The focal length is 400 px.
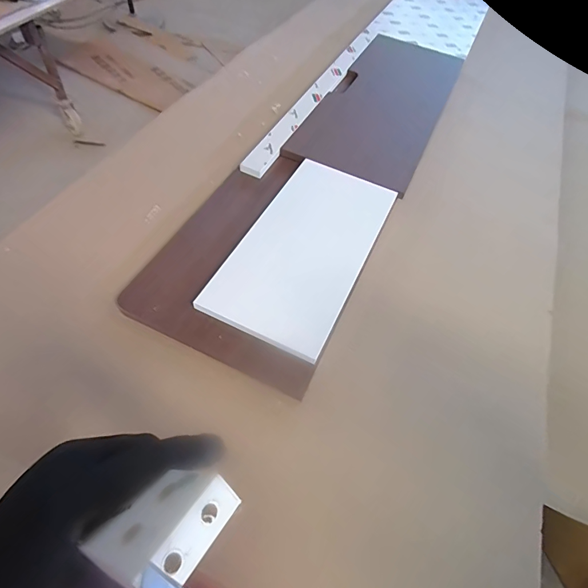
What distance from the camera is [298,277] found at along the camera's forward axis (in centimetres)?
71.4

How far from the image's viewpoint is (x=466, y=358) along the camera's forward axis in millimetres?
709

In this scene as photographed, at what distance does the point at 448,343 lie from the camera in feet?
2.40

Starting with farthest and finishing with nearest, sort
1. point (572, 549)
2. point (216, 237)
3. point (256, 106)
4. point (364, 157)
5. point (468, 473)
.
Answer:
point (572, 549) > point (256, 106) > point (364, 157) > point (216, 237) > point (468, 473)

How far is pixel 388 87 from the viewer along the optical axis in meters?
1.12

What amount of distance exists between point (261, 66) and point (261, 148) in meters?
0.39

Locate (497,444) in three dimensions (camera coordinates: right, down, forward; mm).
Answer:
(318, 234, 623)

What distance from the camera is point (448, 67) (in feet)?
3.94

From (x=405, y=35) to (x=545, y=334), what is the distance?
1096 mm

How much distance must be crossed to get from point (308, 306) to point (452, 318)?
0.902ft

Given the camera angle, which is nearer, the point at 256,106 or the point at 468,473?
the point at 468,473

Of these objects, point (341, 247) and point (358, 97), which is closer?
point (341, 247)

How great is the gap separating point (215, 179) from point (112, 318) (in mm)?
405

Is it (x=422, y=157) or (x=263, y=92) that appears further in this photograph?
(x=263, y=92)

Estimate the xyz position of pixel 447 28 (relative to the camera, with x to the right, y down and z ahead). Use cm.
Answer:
(52.5, -90.9, 136.4)

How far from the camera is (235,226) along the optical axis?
2.498ft

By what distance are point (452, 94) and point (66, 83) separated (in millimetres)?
1988

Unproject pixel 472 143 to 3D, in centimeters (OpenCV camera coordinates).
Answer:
(44.5, -37.6, 99.5)

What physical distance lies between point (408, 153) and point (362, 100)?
23.3 cm

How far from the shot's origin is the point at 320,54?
4.046 ft

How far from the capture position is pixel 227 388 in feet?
1.98

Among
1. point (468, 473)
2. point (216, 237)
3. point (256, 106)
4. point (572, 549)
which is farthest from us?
point (572, 549)

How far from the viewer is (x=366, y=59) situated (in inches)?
46.96
